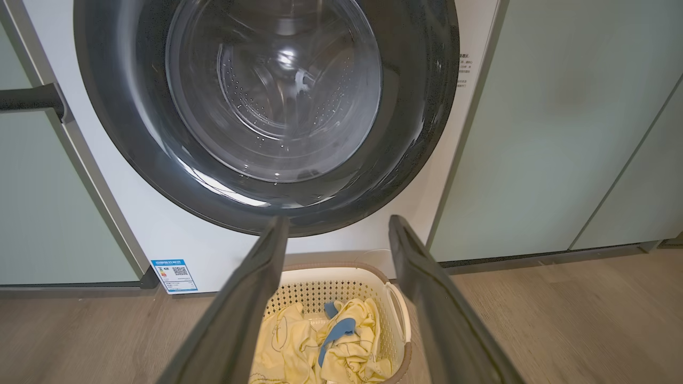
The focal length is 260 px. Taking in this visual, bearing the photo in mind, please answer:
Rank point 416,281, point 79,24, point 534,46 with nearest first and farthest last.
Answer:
point 416,281, point 79,24, point 534,46

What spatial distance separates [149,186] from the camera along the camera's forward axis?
436 mm

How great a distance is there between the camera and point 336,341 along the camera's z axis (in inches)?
18.78

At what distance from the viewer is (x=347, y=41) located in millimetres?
368

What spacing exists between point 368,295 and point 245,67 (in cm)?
47.8

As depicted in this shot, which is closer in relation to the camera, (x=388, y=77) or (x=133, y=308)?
(x=388, y=77)

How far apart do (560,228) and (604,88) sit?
0.35 m

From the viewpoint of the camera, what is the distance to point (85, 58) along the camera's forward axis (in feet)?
0.98

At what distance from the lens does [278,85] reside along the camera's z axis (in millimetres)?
398

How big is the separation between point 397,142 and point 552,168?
0.36m

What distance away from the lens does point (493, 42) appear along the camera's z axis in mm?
368

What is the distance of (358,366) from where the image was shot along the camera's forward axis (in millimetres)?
461

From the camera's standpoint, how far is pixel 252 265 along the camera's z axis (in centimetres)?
7.9

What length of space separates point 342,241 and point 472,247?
12.64 inches

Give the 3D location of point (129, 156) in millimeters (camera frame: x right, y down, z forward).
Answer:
(-302, -44, 365)

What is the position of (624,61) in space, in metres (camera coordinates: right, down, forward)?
(0.477, -0.213, 0.409)

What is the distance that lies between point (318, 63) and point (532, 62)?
1.074 feet

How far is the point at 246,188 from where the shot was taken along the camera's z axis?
442 mm

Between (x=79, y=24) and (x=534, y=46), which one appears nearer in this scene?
(x=79, y=24)

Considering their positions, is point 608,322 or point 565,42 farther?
point 608,322

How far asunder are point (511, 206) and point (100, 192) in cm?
79.7

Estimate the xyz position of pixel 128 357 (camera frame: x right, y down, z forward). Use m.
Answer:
(-0.441, 0.355, 0.519)

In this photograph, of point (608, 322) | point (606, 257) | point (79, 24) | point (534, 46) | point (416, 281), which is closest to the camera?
point (416, 281)
